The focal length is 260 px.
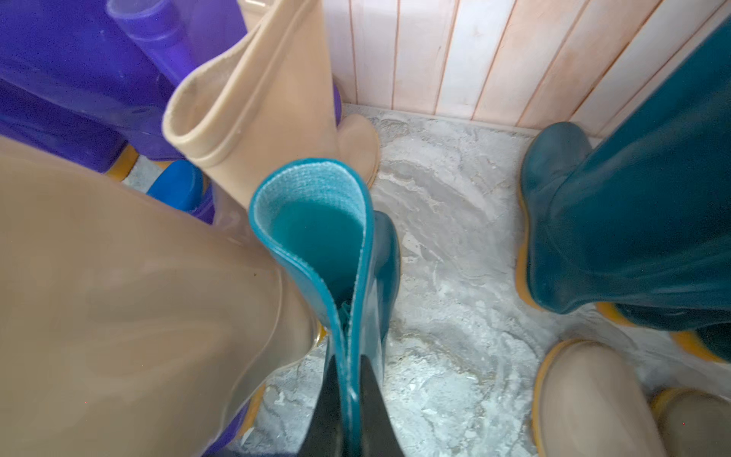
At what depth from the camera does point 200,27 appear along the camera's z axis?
0.586 feet

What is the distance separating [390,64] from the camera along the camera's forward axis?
0.420 meters

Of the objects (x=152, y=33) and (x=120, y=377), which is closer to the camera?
(x=120, y=377)

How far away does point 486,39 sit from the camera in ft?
1.140

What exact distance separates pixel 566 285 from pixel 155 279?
34.0 cm

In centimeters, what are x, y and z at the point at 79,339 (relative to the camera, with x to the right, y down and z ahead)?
(-12.1, 4.7, 11.3)

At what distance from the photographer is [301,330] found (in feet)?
0.803

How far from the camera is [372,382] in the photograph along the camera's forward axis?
0.251ft

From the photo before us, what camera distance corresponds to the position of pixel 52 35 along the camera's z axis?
0.264 metres

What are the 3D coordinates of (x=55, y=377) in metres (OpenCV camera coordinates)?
(-0.121, 0.058, 0.104)

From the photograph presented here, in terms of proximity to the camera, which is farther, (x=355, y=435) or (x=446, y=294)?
(x=446, y=294)

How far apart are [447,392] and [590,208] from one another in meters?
0.223

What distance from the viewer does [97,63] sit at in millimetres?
296

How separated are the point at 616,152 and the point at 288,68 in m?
0.255

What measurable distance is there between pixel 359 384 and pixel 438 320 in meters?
0.273

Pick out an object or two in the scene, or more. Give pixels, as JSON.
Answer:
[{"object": "upright teal boot", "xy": [315, 222]}]

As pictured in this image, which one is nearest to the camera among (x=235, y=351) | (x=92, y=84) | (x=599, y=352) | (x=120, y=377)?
(x=120, y=377)

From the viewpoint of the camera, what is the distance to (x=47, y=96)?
12.07 inches
